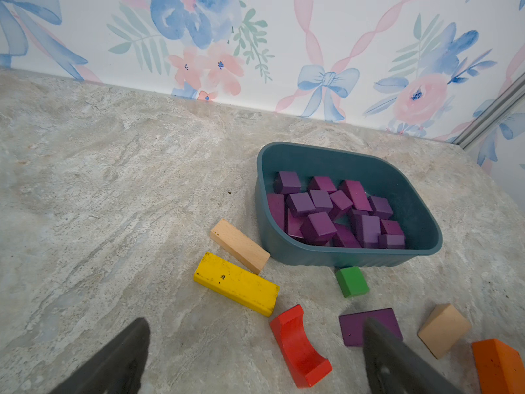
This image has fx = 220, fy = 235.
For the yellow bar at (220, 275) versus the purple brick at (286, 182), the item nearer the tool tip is the yellow bar.
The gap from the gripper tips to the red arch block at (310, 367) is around 14.3 centimetres.
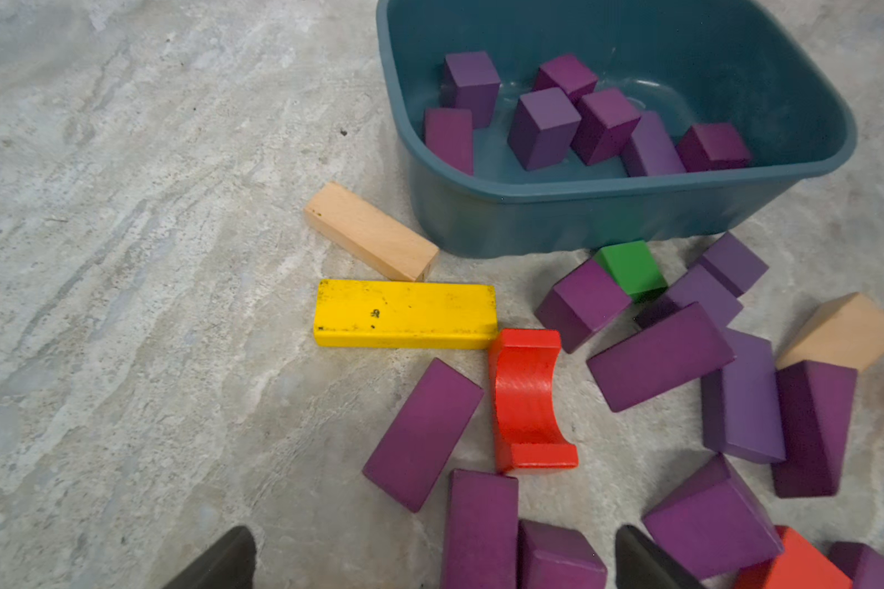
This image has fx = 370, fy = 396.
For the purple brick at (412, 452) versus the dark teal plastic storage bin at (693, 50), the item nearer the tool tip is the purple brick.
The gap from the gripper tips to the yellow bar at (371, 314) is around 10.8 centimetres.
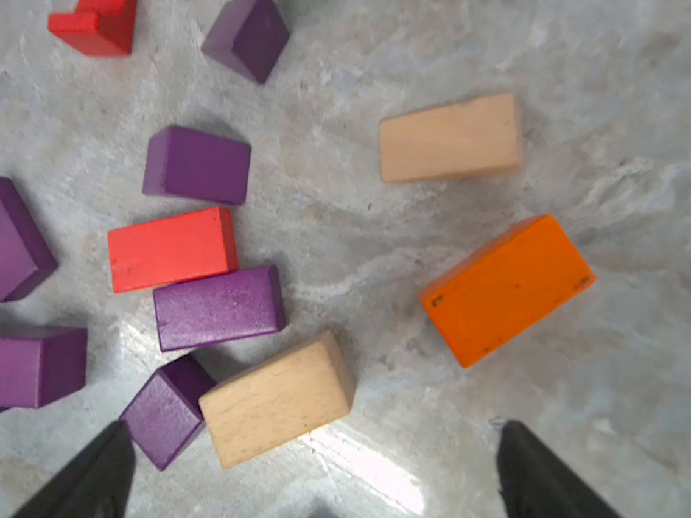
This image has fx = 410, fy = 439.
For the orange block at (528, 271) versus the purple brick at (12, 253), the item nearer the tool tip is the orange block.
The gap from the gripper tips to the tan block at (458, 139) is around 13.8 centimetres.
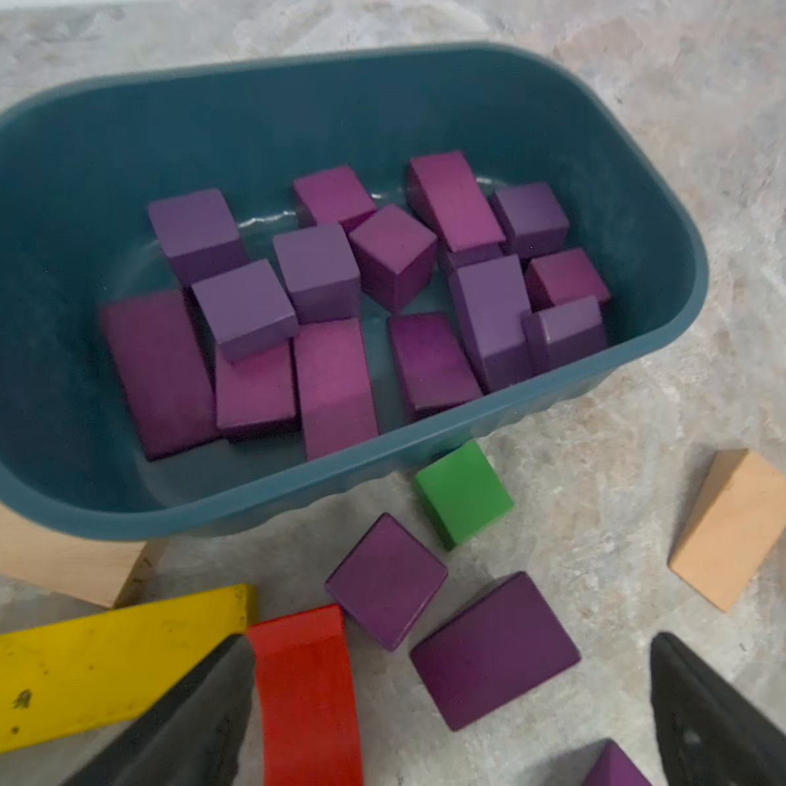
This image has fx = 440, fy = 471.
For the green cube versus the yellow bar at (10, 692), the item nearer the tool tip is the green cube.
